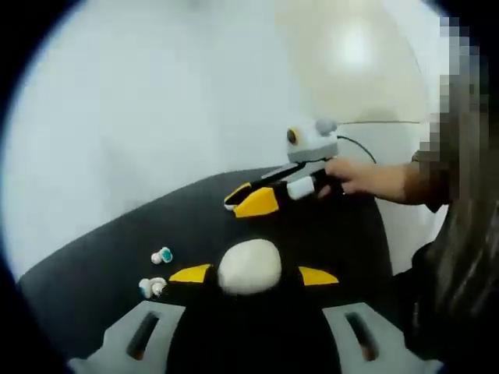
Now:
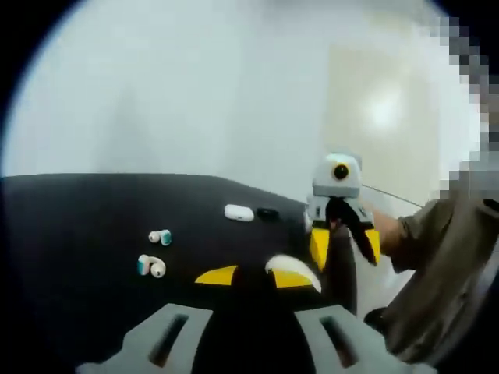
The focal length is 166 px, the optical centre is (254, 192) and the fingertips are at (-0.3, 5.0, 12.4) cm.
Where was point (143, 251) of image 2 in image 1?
[143, 276]
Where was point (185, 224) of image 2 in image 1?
[186, 234]
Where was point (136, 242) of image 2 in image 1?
[140, 269]
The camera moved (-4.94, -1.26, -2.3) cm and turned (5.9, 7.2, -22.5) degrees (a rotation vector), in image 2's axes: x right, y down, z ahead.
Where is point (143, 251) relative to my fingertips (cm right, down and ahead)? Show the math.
Same point in image 1: (143, 276)
Lens distortion: too large to triangulate
Estimated depth ≈ 14.0 cm
Right of the camera ≈ -12.0 cm
Down from the camera ≈ 6.4 cm
Offset = (right, down, depth) - fingertips = (-12.0, 6.4, 14.0) - (-0.3, 5.0, 12.4) = (-11.7, 1.4, 1.6) cm
Between the fingers? no
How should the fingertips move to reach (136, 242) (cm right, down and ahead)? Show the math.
Same point in image 1: (140, 269)
Lens distortion: too large to triangulate
Estimated depth ≈ 14.9 cm
Right of the camera ≈ -13.6 cm
Down from the camera ≈ 5.9 cm
Offset = (right, down, depth) - fingertips = (-13.6, 5.9, 14.9) - (-0.3, 5.0, 12.4) = (-13.3, 0.9, 2.5) cm
Between the fingers? no
